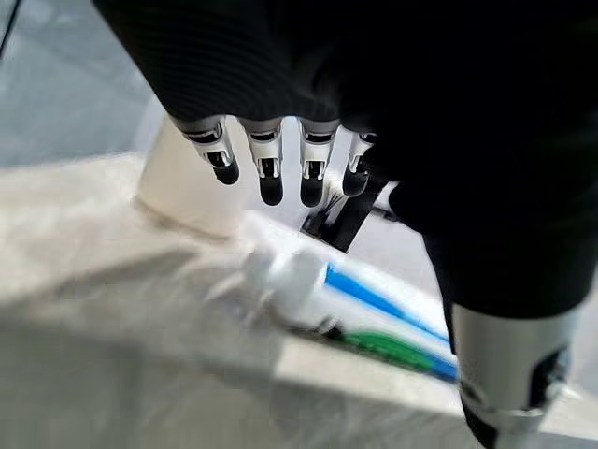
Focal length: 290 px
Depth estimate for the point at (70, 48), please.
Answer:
43.9 cm
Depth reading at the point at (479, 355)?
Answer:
7.9 cm
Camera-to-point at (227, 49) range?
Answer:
6.7 cm
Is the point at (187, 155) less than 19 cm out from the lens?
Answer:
no
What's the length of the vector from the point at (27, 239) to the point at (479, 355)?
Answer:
20.9 cm
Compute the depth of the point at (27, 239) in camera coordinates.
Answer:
15.3 cm
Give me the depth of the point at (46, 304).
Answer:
12.7 cm
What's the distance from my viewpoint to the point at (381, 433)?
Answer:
18.5 cm
